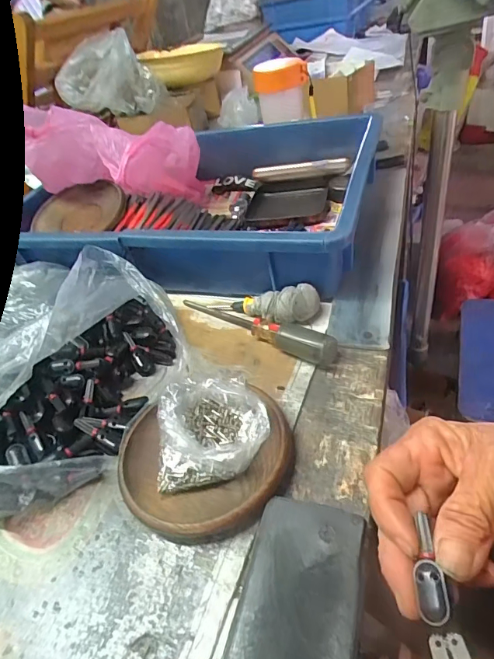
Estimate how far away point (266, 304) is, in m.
0.388
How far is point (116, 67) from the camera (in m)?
0.724
